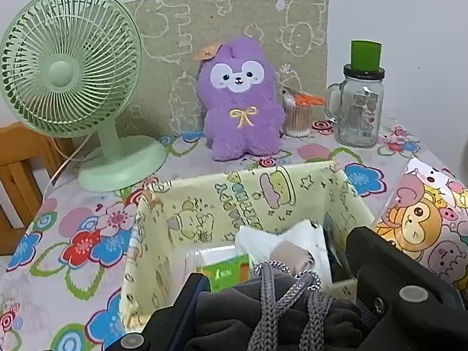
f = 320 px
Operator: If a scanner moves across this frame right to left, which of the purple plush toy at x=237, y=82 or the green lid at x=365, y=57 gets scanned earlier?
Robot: the green lid
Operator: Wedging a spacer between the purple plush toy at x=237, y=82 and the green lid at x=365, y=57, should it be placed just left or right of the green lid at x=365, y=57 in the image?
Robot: left
